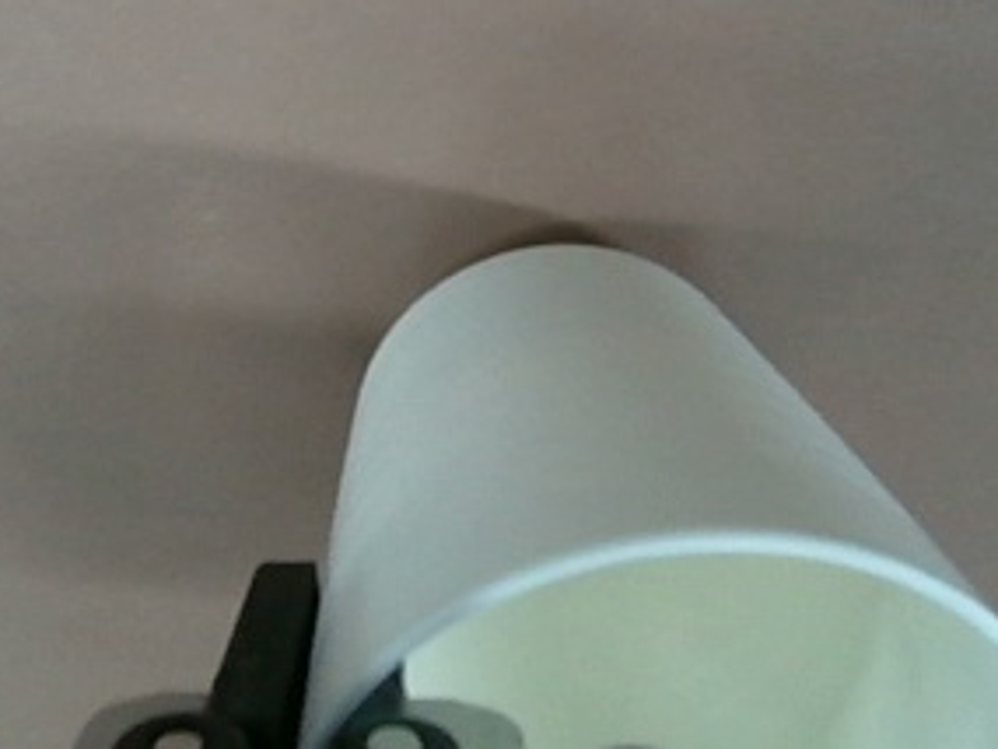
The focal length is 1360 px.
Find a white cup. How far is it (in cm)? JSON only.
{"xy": [611, 540], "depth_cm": 11.1}
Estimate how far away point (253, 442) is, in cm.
21.2
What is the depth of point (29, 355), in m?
0.21
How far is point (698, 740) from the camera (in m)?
0.17
